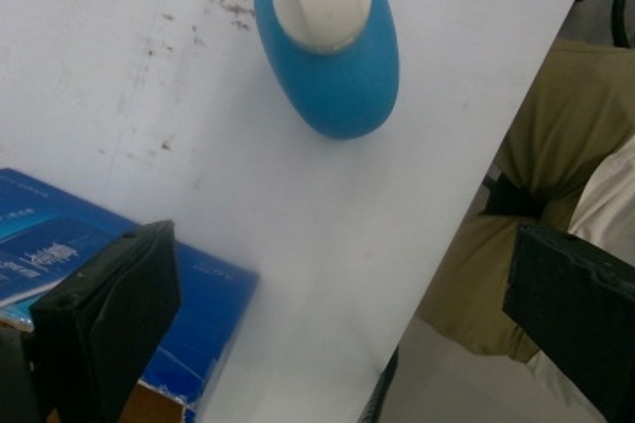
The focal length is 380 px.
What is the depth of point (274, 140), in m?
0.322
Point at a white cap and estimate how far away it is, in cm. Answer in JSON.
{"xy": [323, 23], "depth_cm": 12.4}
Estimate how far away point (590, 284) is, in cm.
7.0
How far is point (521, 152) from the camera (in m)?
0.475
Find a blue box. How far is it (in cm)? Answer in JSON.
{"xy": [16, 233], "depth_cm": 24.7}
